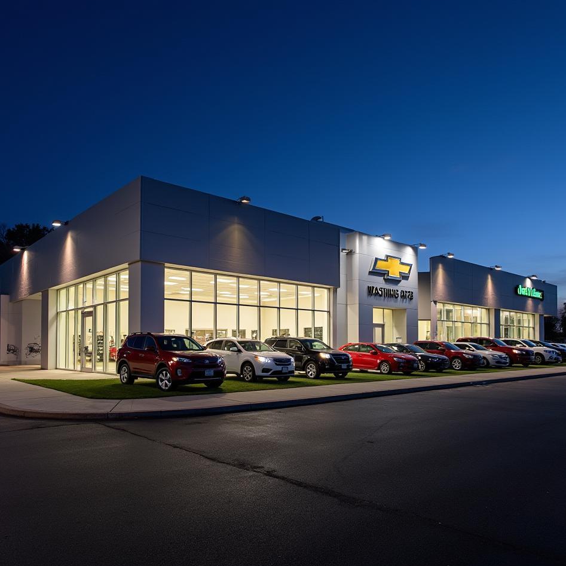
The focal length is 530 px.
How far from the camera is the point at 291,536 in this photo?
189 inches

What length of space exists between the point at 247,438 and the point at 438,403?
710 cm

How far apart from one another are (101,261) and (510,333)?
138 ft

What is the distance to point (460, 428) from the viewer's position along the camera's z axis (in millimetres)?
10569

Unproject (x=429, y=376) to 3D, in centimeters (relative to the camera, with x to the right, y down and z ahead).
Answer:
(660, 420, 2423)

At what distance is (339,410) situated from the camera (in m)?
13.3

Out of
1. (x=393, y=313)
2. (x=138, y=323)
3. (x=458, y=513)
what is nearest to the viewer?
(x=458, y=513)

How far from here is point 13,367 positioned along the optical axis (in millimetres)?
33752

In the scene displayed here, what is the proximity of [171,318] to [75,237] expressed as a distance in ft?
27.3

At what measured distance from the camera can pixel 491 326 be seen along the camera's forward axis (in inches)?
1934

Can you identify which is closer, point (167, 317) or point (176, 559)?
point (176, 559)

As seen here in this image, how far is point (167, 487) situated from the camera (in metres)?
6.36

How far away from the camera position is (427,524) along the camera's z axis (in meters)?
5.13

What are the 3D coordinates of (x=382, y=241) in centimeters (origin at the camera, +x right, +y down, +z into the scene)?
(668, -280, 3583)

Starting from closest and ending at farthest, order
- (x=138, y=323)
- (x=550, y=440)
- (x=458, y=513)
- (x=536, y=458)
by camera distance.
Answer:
1. (x=458, y=513)
2. (x=536, y=458)
3. (x=550, y=440)
4. (x=138, y=323)

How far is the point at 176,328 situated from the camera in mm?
23286

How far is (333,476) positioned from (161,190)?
1767cm

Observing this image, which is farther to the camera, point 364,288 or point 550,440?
point 364,288

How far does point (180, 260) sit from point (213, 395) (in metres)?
8.71

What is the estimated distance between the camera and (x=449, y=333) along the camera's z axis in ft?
146

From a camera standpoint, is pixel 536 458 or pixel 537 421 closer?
pixel 536 458

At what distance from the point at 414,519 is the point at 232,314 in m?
20.9

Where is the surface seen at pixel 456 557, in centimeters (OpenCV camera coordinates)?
(141, 223, 438)
